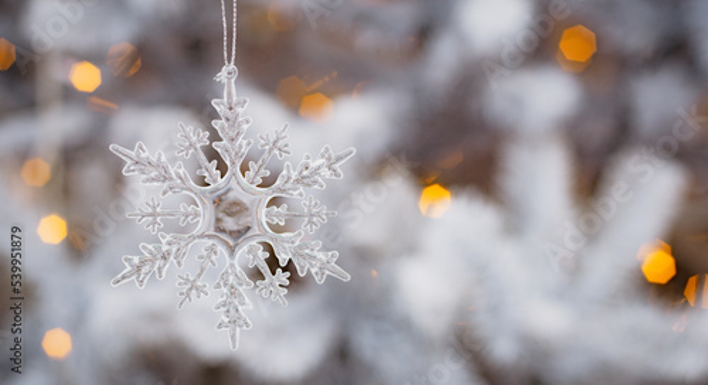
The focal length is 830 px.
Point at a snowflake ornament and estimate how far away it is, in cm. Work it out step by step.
Pixel: (232, 214)
Endpoints: (221, 70), (235, 347)
Span in the image = √((235 - 221)² + (347 - 70)²) = 277 px
Actual span ≈ 10.4 cm
Distance = focal length · actual span / span in the image = 830 · 10.4 / 277 = 31.2 cm
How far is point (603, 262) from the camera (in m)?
0.374
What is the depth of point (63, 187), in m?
0.438
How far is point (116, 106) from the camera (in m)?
0.428
